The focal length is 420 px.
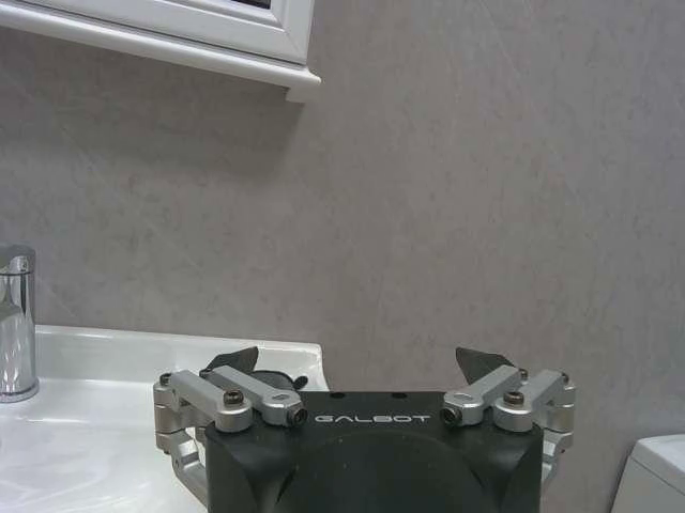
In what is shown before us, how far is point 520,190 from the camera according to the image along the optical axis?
2.318ft

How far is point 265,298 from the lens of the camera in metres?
0.651

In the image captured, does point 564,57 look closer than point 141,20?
No

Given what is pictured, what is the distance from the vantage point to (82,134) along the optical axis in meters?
0.553

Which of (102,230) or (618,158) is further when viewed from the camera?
(618,158)

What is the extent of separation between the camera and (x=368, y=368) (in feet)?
2.343

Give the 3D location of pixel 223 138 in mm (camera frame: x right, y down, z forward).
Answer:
(-162, -173, 591)

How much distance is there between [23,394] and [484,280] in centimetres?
69.7

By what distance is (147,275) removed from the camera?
60.6 centimetres

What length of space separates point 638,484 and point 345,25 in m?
1.024

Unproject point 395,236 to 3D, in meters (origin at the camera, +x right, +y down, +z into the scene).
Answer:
(0.094, -0.038, 0.677)

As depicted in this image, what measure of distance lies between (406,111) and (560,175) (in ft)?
0.987

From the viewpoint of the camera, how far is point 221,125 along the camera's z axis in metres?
0.587

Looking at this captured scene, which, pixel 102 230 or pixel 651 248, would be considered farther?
pixel 651 248

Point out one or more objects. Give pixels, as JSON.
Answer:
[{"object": "towel", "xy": [280, 378]}]

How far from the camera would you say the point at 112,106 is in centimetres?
55.3

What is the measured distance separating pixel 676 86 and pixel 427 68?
0.469 meters

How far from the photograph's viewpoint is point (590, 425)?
0.840 metres
